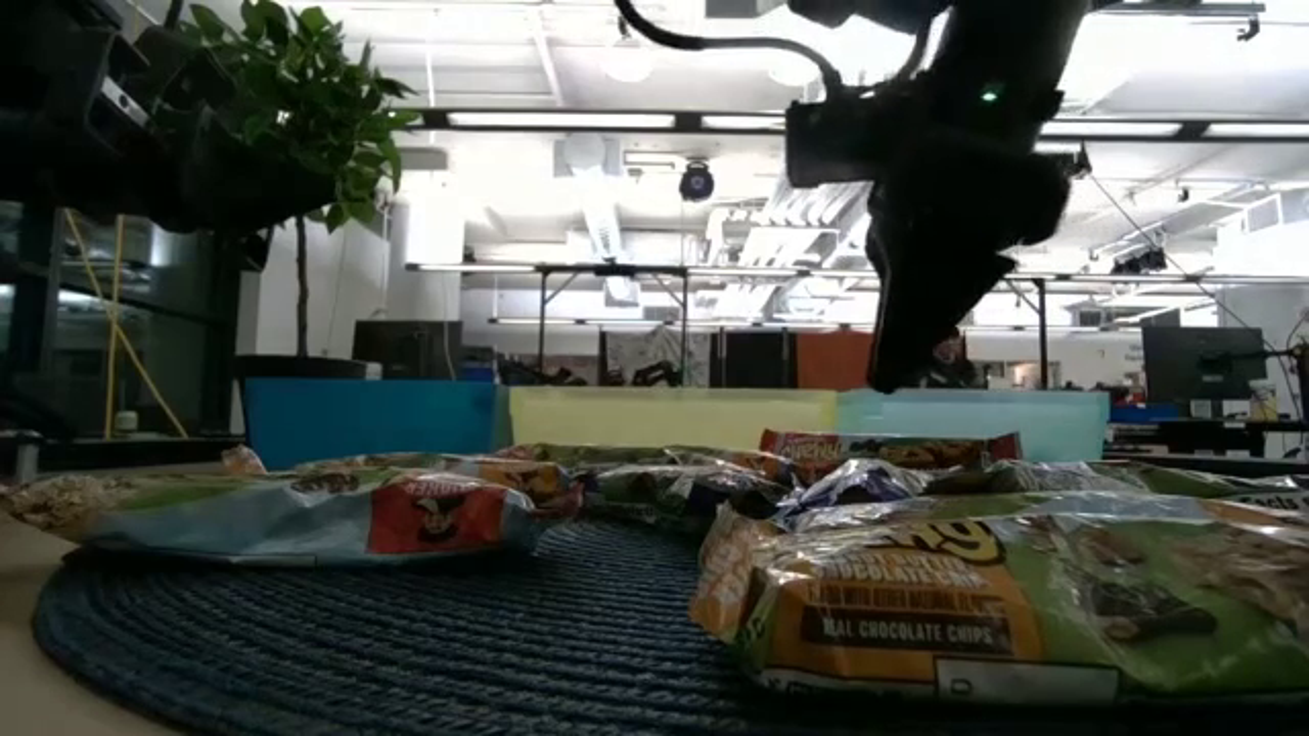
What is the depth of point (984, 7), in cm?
28.6
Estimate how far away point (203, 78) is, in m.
0.411
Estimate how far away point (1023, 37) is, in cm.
28.0
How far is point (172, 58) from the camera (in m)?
0.387
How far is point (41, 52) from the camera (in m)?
0.379
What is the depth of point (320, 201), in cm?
40.2
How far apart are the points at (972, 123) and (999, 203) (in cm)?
7.8
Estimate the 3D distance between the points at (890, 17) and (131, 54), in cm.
36.5
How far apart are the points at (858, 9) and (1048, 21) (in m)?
0.078
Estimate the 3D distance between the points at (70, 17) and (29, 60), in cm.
3.6
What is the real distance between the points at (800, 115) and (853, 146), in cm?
3.1
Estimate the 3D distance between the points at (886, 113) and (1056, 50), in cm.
7.1
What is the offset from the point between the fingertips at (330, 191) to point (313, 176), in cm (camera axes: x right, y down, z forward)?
-0.6, -0.7, -0.7
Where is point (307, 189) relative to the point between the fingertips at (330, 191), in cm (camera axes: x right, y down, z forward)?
-0.9, 0.1, -0.9
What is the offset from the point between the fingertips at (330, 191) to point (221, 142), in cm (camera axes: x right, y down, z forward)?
-5.1, -2.2, -2.3
